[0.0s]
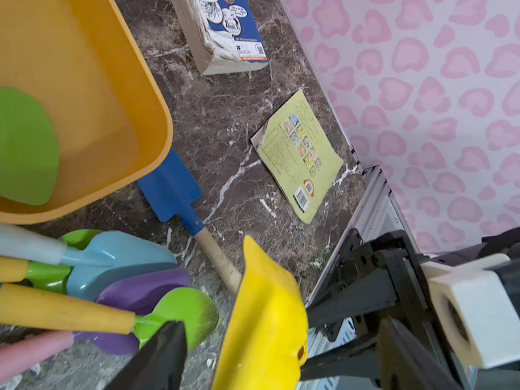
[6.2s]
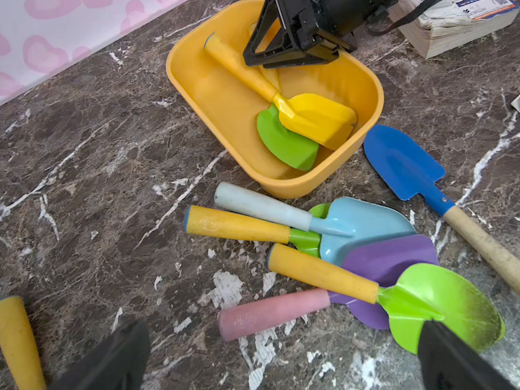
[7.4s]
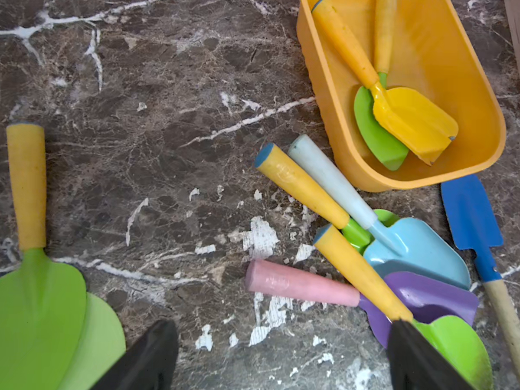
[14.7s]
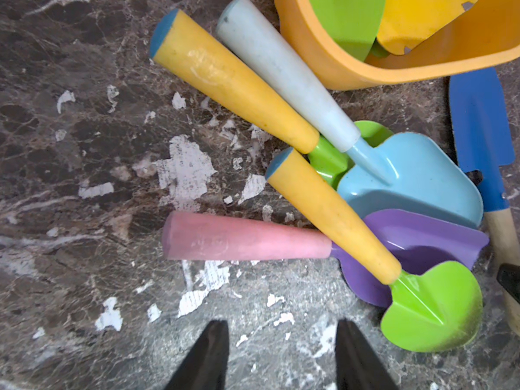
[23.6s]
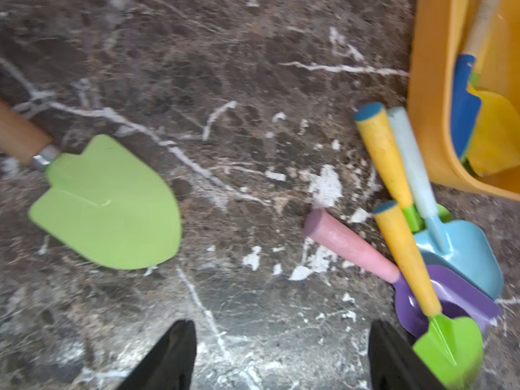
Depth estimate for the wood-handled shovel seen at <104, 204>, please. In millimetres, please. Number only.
223
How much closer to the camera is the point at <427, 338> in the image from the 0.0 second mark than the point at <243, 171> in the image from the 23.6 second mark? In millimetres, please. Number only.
72
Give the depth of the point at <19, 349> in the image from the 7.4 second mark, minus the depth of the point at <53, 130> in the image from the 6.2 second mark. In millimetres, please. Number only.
-198
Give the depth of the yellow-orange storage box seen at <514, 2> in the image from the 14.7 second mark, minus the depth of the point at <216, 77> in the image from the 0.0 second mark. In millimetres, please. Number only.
-262
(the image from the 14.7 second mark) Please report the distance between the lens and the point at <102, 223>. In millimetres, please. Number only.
180
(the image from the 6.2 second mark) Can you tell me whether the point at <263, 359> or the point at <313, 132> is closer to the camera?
point at <263, 359>
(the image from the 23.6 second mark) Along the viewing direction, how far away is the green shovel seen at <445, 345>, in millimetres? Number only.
267
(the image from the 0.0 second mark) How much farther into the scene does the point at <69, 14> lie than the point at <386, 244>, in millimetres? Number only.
90
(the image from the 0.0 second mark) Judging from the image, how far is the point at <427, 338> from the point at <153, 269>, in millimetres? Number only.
241
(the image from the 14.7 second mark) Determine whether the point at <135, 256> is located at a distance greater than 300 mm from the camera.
no
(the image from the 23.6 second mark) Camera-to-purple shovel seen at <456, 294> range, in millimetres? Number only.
277
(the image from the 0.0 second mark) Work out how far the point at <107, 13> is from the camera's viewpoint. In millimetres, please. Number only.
278
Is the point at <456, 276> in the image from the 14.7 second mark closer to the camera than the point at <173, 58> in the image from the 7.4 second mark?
yes
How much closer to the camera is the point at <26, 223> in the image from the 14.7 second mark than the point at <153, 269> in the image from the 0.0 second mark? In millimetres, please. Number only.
128
